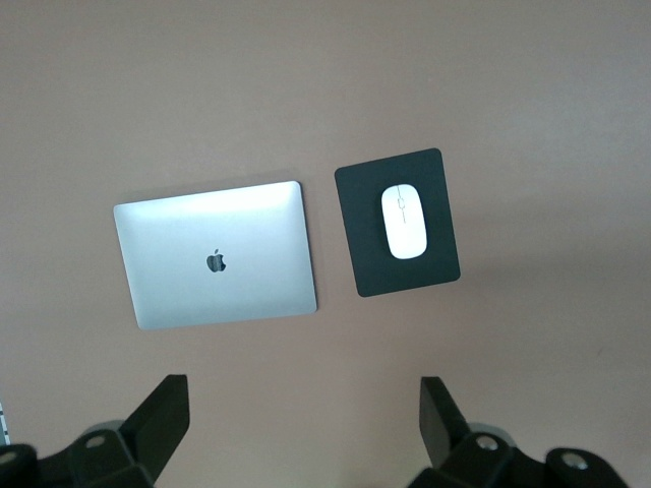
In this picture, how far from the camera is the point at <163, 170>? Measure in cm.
62.3 centimeters

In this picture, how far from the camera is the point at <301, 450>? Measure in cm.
68.9 centimeters

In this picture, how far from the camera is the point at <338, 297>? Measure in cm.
64.1 centimeters

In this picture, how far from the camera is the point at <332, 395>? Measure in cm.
67.0 centimeters

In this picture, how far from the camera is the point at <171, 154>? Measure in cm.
61.9 centimeters

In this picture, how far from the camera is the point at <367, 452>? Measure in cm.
68.3 centimeters

